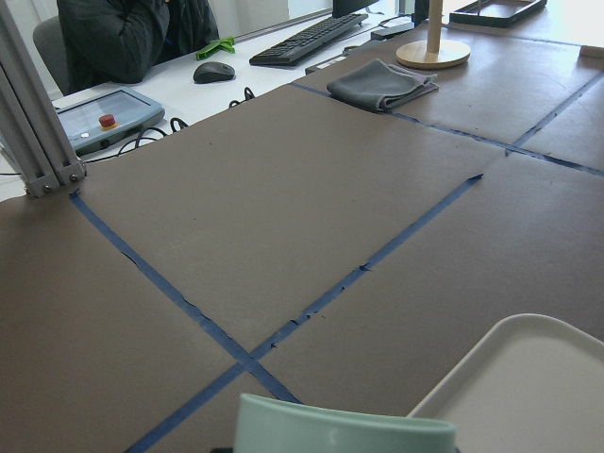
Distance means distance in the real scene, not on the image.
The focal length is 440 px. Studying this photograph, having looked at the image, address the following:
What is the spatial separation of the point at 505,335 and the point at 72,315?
339 mm

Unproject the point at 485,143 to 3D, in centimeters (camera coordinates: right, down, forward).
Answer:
(21.6, -10.0, 51.7)

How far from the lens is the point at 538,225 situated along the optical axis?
394 mm

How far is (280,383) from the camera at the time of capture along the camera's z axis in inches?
11.67

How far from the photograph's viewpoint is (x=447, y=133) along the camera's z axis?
0.55 m

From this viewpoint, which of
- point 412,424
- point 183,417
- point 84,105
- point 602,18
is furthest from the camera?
point 84,105

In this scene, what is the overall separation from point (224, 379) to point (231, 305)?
0.228ft

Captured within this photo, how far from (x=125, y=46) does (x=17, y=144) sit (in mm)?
743

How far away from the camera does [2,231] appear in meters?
0.48

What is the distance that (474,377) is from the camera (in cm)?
28.0

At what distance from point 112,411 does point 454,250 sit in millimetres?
292

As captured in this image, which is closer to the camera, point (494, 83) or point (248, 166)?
point (248, 166)

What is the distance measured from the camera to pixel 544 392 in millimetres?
269

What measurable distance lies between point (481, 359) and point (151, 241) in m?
0.32

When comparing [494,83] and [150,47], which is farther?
[150,47]

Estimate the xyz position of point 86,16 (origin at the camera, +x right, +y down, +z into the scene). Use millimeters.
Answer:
(-535, -526, 1081)

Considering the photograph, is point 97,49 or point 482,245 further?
point 97,49

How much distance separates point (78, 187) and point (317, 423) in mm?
510

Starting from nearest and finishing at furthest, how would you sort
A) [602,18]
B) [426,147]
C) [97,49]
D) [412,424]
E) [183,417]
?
1. [412,424]
2. [183,417]
3. [426,147]
4. [602,18]
5. [97,49]

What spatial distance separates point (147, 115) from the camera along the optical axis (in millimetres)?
887

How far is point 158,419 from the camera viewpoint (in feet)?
0.94

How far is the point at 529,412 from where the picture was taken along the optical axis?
0.851 feet

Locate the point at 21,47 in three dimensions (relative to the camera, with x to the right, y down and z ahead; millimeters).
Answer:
(-289, -187, 449)
